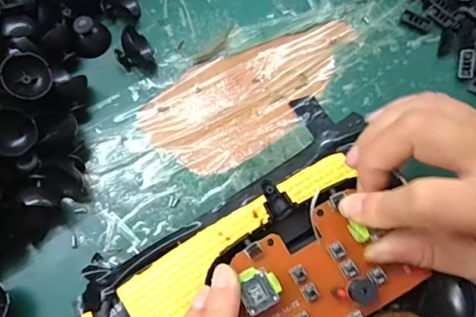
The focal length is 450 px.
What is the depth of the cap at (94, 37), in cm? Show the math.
Endpoints: (89, 16), (89, 59)
Physical size: about 2.8 cm
Size in the image = 59 - 16 = 43 px
Distance = focal length * physical size / size in the image = 450 * 2.8 / 43 = 29.3 cm
